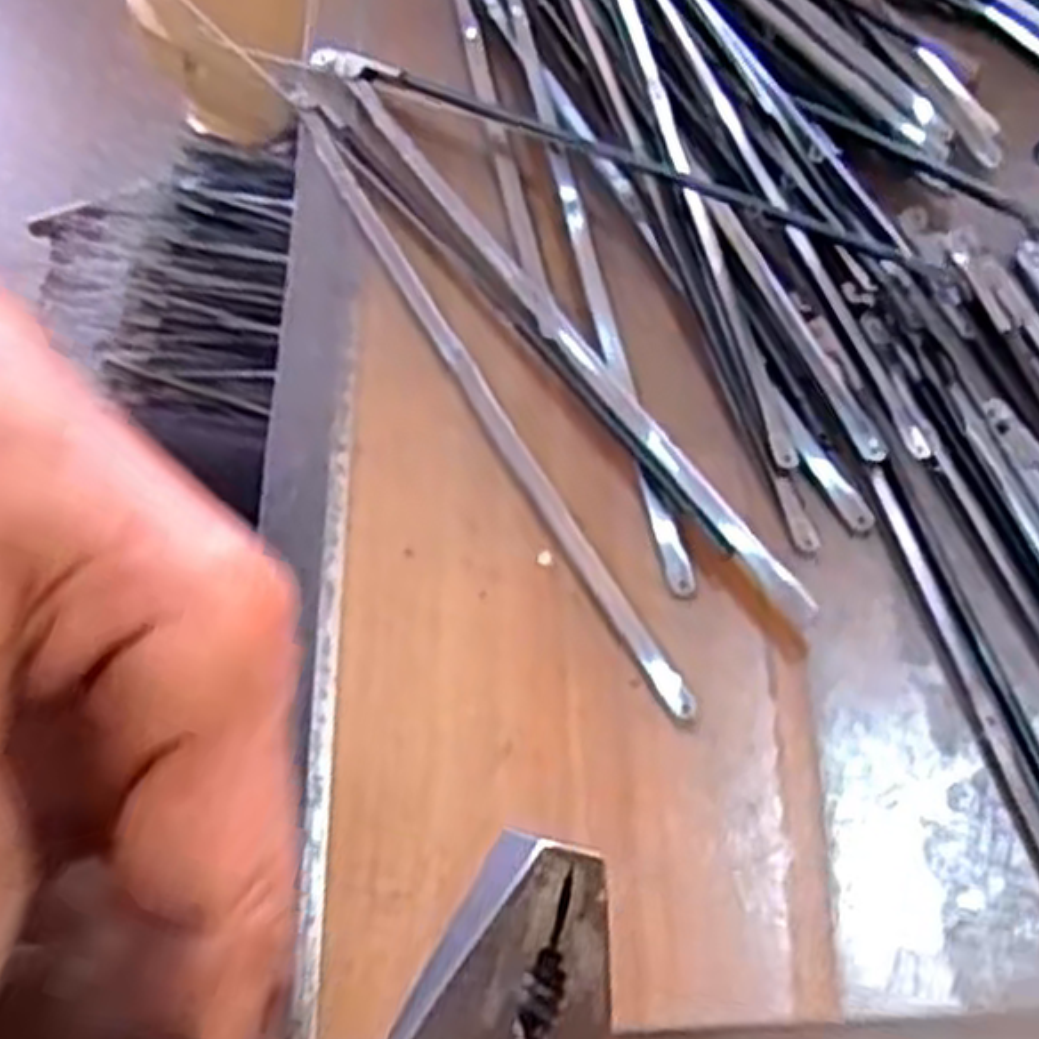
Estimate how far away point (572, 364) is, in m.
0.29
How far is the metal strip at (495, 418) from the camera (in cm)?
28.9
